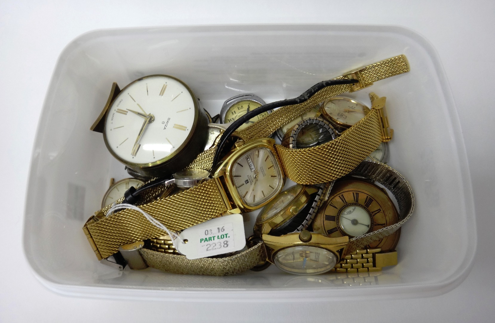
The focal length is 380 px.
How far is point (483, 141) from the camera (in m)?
0.211
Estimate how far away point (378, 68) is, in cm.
22.4
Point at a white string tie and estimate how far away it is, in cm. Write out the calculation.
Pixel: (148, 219)
Endpoints: (114, 204), (185, 242)
Span in the image = √((185 - 114)² + (242 - 204)²) = 81 px
Physical span ≈ 4.3 cm
Depth = focal length × physical span / span in the image = 380 × 4.3 / 81 = 20.2 cm
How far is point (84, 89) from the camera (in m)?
0.228
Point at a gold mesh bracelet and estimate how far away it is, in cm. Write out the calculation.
Pixel: (315, 99)
Endpoints: (187, 167), (406, 59)
Span in the image = √((406 - 187)² + (167 - 59)²) = 244 px
Physical span ≈ 14.7 cm
Depth = focal length × physical span / span in the image = 380 × 14.7 / 244 = 22.9 cm
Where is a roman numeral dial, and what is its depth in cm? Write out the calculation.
Pixel: (357, 212)
Endpoints: (321, 207), (397, 217)
Span in the image = √((397 - 321)² + (217 - 207)²) = 77 px
Physical span ≈ 4.4 cm
Depth = focal length × physical span / span in the image = 380 × 4.4 / 77 = 21.7 cm
